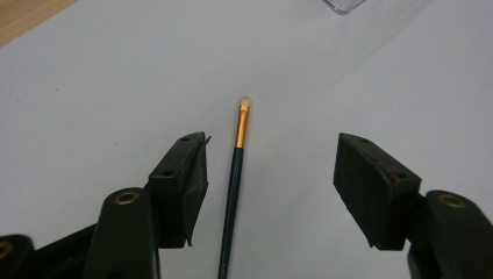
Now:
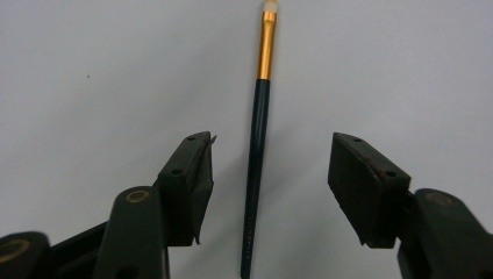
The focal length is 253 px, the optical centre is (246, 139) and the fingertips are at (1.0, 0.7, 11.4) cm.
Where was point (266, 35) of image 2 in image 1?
[242, 119]
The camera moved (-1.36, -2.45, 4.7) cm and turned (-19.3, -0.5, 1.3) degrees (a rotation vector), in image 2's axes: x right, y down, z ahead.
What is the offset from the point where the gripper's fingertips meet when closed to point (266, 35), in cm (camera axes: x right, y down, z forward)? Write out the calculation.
Same point in image 1: (242, 119)
Lens distortion: small
With the camera's turn undone = (242, 119) rotated by (19.3, 0.5, -1.3) degrees = (242, 27)
Disparity in x = 242 - 266 = -24 px
Pixels from centre = 242 - 246 = -4 px
Depth = (focal length · move right - pixels from centre · move ahead) / disparity = (253 · (-1.36) - (-4) · 4.7) / (-24) = (-344.08 - (-18.8)) / (-24) = -325.28 / (-24) = 13.6 cm
Right of the camera = (x - centre x) · depth / focal length = (266 - 246) · 13.6 / 253 = 1.1 cm
Down from the camera = (y - centre y) · depth / focal length = (35 - 139) · 13.6 / 253 = -5.6 cm
Offset = (right, down, depth) - fingertips = (1.1, -5.6, 13.6) - (1.0, 0.7, 11.4) = (0.1, -6.3, 2.2) cm
Between the fingers? no
